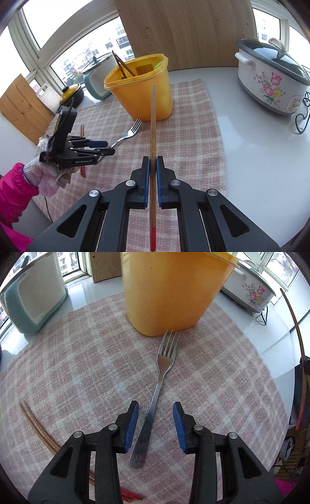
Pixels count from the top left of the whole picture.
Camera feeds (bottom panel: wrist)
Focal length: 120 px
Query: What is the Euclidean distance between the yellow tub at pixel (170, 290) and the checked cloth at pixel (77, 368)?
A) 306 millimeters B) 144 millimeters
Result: B)
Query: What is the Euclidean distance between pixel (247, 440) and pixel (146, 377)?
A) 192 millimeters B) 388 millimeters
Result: A)
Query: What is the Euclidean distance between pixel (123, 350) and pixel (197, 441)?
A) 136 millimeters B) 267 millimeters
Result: A)
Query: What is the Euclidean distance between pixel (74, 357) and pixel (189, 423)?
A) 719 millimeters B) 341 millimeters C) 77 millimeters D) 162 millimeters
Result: D)
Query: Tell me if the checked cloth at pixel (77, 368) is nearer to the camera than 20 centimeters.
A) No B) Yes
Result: B)
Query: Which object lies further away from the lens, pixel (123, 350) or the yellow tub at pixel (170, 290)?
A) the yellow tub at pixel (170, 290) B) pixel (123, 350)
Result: B)
